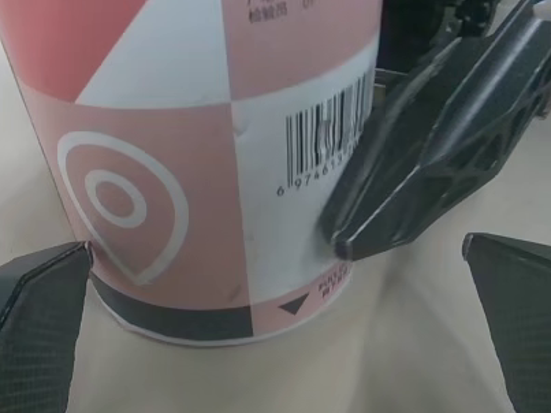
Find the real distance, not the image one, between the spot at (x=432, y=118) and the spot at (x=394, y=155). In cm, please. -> 1.1 centimeters or so.
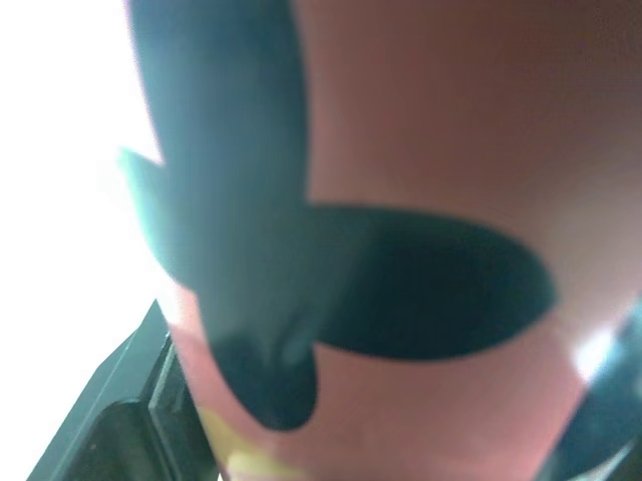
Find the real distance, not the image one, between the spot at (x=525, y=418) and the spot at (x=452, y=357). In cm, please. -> 2.2 centimeters or so.
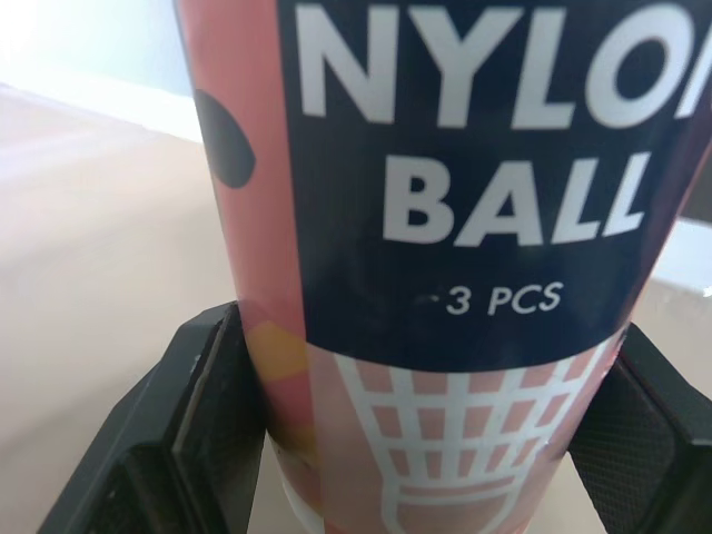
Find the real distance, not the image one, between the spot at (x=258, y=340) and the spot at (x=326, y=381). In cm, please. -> 1.2 centimeters or so.
